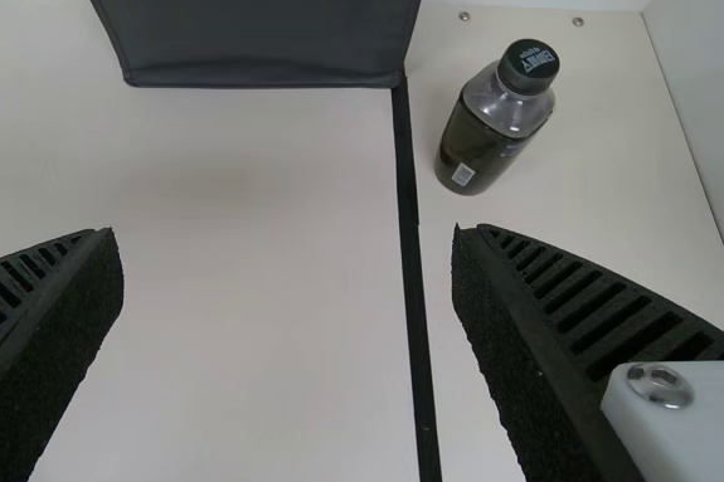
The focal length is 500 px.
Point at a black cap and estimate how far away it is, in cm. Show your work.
Position in the image: (529, 63)
Edges: (505, 51), (551, 82)
Span in pixels = sqrt((551 - 505)^2 + (82 - 51)^2) = 55 px
Physical span: about 3.9 cm
Distance from the camera = focal length * physical span / span in pixels = 500 * 3.9 / 55 = 35.5 cm
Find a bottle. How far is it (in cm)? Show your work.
Position in the image: (504, 105)
Edges: (463, 88), (529, 142)
Span in pixels = sqrt((529 - 463)^2 + (142 - 88)^2) = 85 px
Physical span: about 6.6 cm
Distance from the camera = focal length * physical span / span in pixels = 500 * 6.6 / 85 = 38.8 cm
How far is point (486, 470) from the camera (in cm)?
38.7
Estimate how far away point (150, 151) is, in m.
0.494
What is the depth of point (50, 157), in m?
0.485
